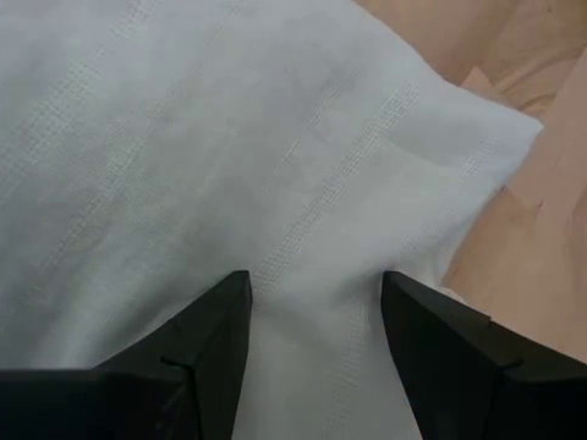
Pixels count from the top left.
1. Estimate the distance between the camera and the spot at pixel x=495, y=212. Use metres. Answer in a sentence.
The camera is separated from the spot at pixel x=495, y=212 by 0.19 m.
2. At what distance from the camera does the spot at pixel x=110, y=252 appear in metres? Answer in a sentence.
From where the picture was taken, the spot at pixel x=110, y=252 is about 0.10 m away.
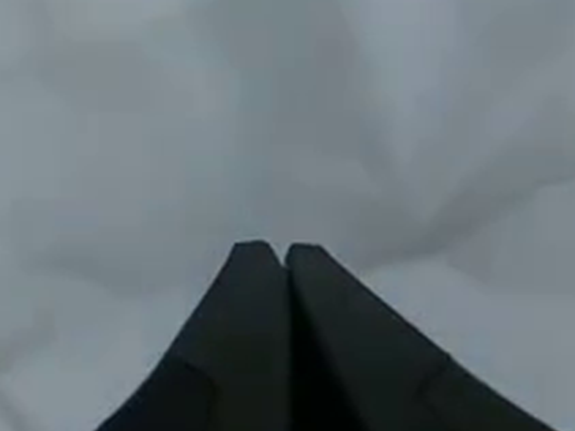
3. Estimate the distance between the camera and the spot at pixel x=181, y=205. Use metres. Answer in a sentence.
The camera is separated from the spot at pixel x=181, y=205 by 0.20 m.
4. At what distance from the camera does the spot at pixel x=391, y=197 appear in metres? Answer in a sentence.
From where the picture was taken, the spot at pixel x=391, y=197 is about 0.20 m away.
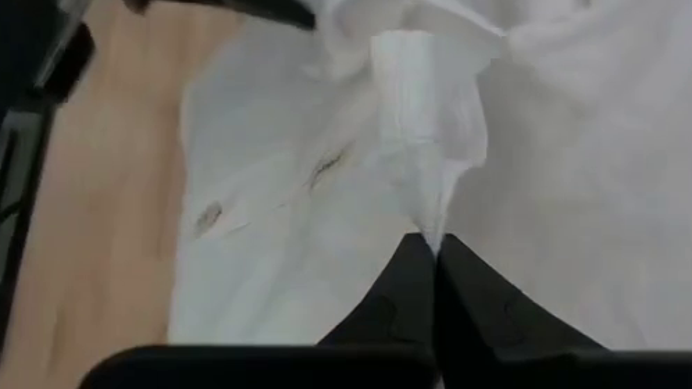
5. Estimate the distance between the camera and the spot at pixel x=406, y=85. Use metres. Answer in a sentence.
The camera is separated from the spot at pixel x=406, y=85 by 0.12 m.
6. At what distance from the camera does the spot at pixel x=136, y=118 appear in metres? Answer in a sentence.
From where the picture was taken, the spot at pixel x=136, y=118 is about 0.35 m away.
